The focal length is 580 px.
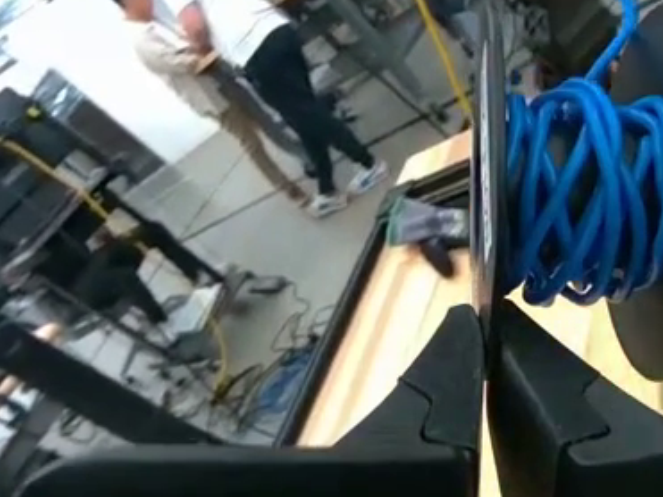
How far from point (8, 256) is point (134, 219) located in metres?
0.554

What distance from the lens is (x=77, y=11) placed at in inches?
209.43

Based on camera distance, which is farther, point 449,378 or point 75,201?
point 75,201

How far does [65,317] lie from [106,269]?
323 mm

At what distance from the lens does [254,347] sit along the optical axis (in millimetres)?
2830

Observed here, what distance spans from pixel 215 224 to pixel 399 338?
4.204m

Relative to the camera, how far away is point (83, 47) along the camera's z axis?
538.6cm

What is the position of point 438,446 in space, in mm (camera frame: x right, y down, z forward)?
(11, 20, 58)

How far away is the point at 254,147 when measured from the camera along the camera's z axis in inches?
144.32

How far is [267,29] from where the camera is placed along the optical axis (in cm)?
270.8

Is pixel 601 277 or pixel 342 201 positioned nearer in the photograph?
pixel 601 277

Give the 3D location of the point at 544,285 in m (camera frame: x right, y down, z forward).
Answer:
(0.041, 0.007, 0.106)

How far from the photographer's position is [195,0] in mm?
2704

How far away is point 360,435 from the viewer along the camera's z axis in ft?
0.202

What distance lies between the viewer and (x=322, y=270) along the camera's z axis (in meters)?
2.847

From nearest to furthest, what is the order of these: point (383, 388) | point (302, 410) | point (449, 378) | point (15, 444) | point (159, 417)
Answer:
point (449, 378), point (383, 388), point (302, 410), point (159, 417), point (15, 444)

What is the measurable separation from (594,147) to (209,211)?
484.5 cm

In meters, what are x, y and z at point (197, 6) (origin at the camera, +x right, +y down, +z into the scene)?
(-0.590, -1.092, 2.707)

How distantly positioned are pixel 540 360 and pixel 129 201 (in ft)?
10.392

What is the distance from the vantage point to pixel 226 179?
16.477 feet

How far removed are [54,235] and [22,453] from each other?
885 mm

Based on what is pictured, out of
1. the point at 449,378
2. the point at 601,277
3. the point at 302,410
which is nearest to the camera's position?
the point at 449,378

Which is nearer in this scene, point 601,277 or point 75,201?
point 601,277
